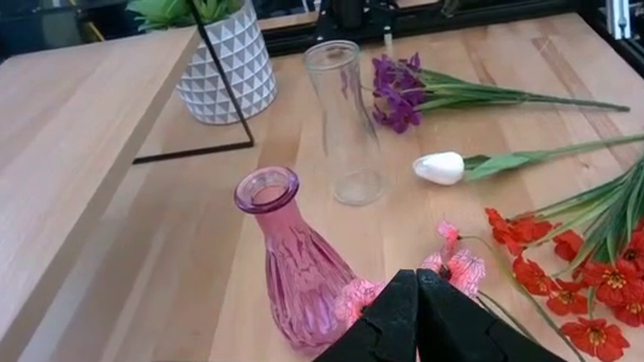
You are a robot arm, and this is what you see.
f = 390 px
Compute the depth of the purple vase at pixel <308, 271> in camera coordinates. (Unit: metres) 0.244 metres, roughly.
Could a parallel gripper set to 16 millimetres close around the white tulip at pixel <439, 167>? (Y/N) N
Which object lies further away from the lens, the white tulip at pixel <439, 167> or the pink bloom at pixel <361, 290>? The white tulip is further away.
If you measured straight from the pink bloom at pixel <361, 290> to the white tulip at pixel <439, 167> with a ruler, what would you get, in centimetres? I get 19.6 centimetres.
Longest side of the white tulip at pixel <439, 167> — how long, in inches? Looks like 1.9 inches.
